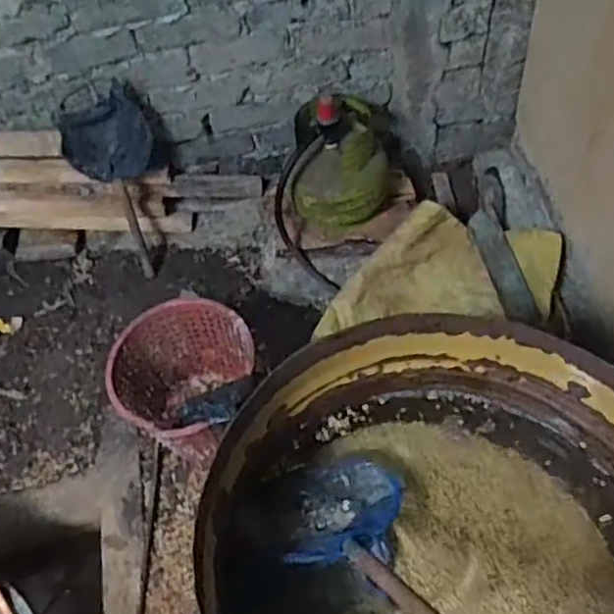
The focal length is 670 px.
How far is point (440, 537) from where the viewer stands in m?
0.965

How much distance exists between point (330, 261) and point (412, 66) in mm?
512

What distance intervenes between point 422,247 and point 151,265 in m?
0.701

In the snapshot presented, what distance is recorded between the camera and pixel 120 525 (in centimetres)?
136.7

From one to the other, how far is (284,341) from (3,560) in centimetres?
78.1

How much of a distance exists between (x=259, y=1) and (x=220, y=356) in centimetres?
77.9

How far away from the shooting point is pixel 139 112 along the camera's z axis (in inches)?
62.56

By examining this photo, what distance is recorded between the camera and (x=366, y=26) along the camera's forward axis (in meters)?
1.532

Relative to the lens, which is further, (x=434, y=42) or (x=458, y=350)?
(x=434, y=42)

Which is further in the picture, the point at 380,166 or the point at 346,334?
the point at 380,166

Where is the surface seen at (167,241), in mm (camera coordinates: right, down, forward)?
(-380, -177, 1818)

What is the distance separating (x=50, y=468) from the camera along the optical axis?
147.5 cm

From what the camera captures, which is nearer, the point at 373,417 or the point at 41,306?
the point at 373,417

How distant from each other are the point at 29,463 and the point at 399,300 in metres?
0.919

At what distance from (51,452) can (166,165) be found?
29.58 inches

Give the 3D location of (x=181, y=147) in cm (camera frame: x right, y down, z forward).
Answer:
(-31.7, -40.4, 169.3)

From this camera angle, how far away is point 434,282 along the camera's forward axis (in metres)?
1.637

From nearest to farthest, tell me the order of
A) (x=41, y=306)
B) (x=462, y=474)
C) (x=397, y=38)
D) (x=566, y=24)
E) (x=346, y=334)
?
1. (x=346, y=334)
2. (x=462, y=474)
3. (x=566, y=24)
4. (x=397, y=38)
5. (x=41, y=306)

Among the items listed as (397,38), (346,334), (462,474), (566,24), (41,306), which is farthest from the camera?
(41,306)

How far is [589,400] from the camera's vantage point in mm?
901

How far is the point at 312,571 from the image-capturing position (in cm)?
93.0

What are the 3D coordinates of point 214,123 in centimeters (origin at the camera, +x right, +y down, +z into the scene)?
(-23.2, -45.9, 166.9)

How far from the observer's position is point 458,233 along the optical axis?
1.652m
